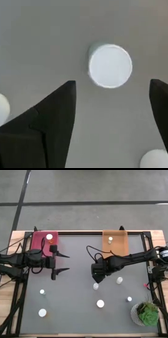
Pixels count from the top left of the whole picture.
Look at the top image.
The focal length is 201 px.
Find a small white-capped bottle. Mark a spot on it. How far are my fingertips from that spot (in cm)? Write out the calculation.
Where the fingertips would meet: at (119, 92), depth ≈ 10.9 cm
Small white-capped bottle: at (111, 65), depth ≈ 12.4 cm
Forward = object depth − fingertip depth = 12.4 − 10.9 = 1.5 cm
Right of the fingertips ≈ -0.4 cm
Down from the fingertips ≈ -1.4 cm
Total distance = √(forward² + right² + down²) = √(1.5² + (-0.4)² + (-1.4)²) = 2.1 cm
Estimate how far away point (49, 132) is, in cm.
6.6
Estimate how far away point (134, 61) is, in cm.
19.3
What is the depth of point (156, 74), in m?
0.197
